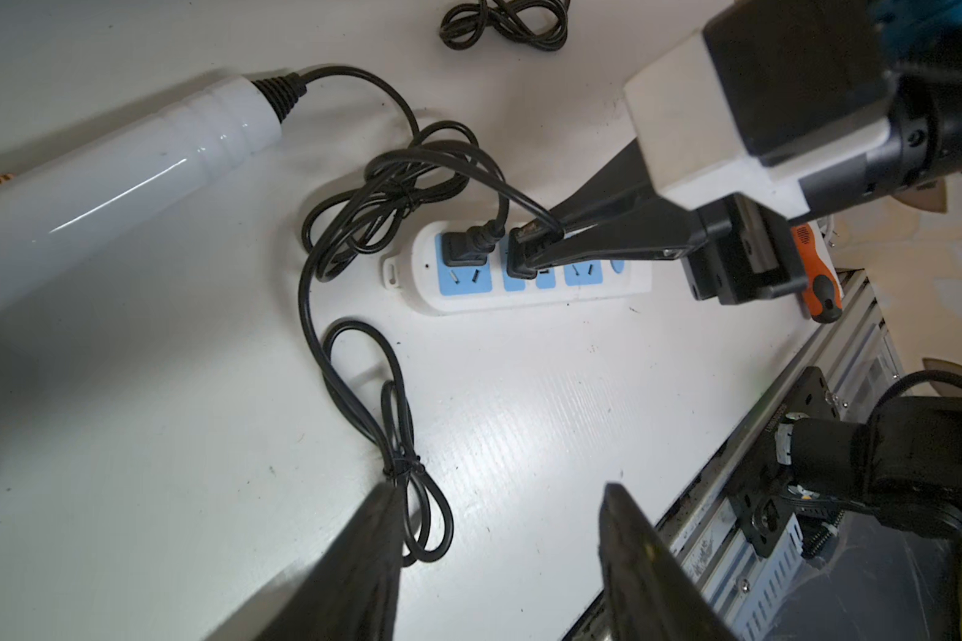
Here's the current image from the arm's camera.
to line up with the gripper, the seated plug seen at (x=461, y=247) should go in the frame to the right.
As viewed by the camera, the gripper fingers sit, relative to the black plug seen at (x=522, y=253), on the left.
